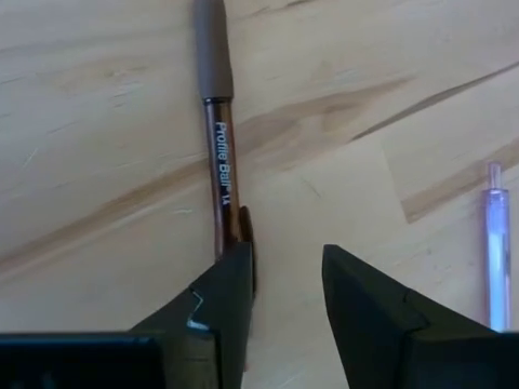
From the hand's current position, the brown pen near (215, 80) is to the left.
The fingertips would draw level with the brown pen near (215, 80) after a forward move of 30 millimetres.
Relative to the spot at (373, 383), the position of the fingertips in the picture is higher.
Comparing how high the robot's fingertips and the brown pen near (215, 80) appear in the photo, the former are lower.
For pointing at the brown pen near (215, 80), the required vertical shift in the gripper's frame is up.
